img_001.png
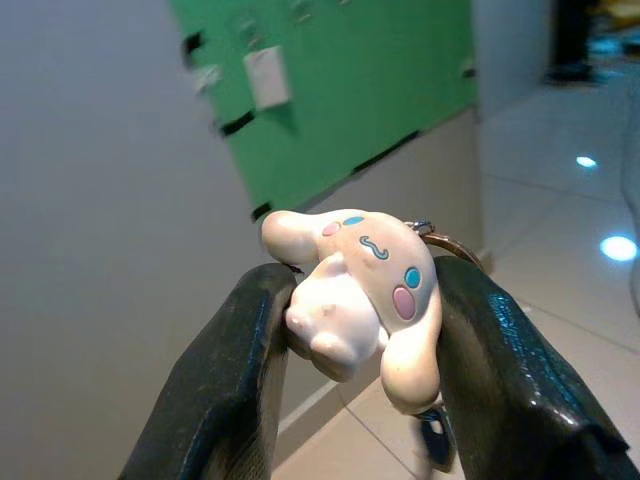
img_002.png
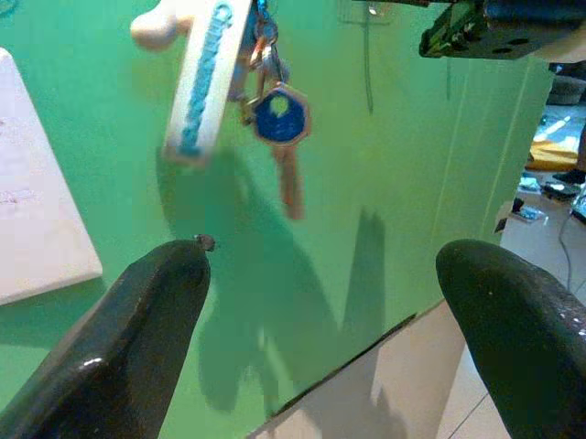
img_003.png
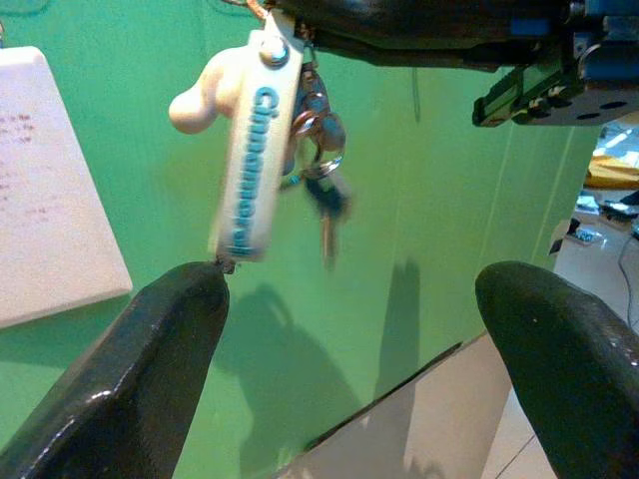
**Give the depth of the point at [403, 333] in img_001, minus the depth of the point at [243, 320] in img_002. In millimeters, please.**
-129 mm

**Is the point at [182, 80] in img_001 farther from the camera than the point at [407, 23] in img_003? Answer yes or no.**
yes

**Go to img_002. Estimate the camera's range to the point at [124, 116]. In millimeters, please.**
129 mm

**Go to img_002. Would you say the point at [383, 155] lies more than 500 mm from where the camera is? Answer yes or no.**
no

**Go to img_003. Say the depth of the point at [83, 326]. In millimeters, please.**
143 mm

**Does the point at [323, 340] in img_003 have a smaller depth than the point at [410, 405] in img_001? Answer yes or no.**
no

